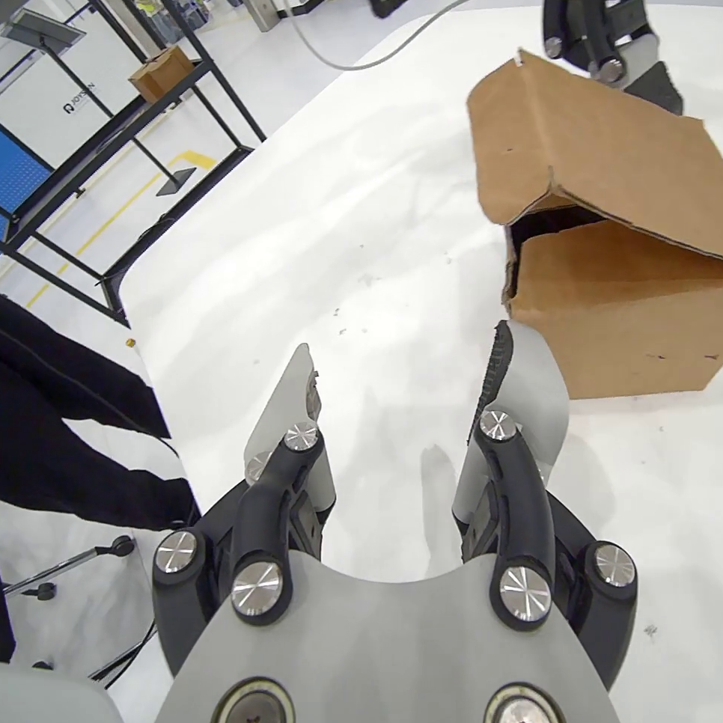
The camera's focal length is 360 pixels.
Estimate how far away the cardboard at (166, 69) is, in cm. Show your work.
Physical size: about 16.7 cm
Opposite edges: (139, 92), (185, 54)
Apparent size = sqrt((185 - 139)^2 + (92 - 54)^2) = 60 px
Depth = focal length * physical size / apparent size = 360 * 16.7 / 60 = 100.2 cm
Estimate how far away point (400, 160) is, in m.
0.354
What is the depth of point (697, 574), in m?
0.129
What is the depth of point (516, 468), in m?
0.073
